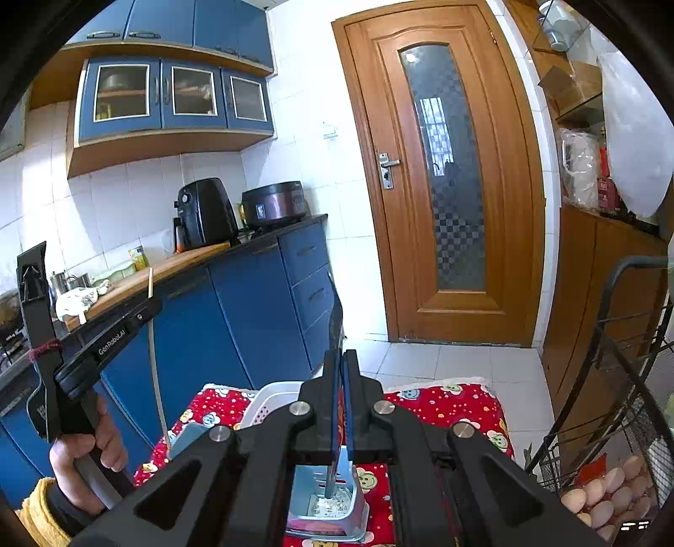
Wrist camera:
the surface at x=423, y=339 z distance from camera	55.9 inches
the surface at x=323, y=452 camera range	2.5 inches
straight-line distance the surface at x=308, y=305 to the surface at x=423, y=339	26.9 inches
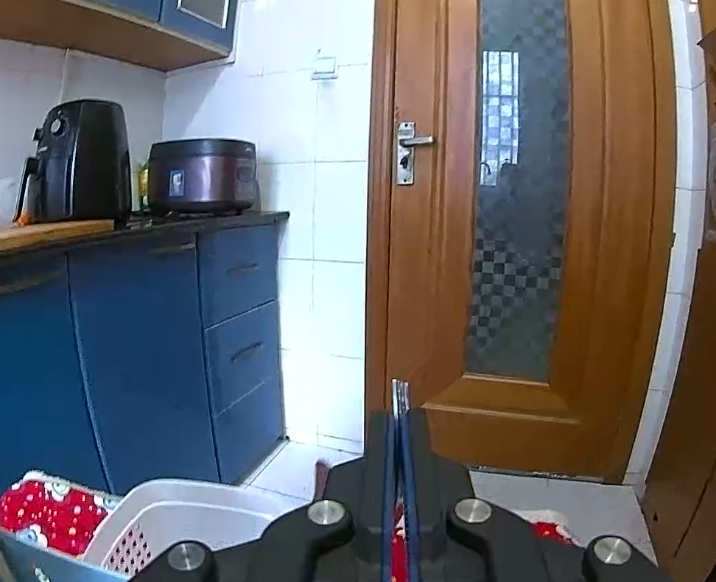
the surface at x=248, y=287 z distance from camera	49.2 inches
the surface at x=675, y=465 camera range	33.7 inches
straight-line distance the surface at x=283, y=427 to the surface at x=166, y=398	25.4 inches
